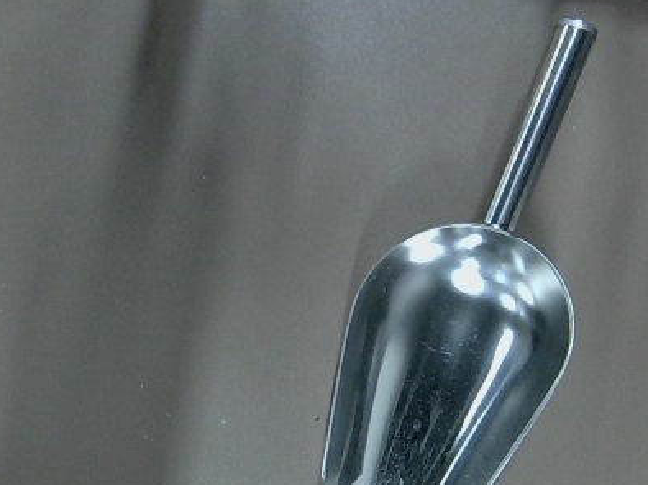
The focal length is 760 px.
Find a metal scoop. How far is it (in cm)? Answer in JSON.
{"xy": [458, 336], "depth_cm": 34.8}
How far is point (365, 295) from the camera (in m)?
0.338
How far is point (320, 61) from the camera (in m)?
0.375
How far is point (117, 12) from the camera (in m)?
0.373
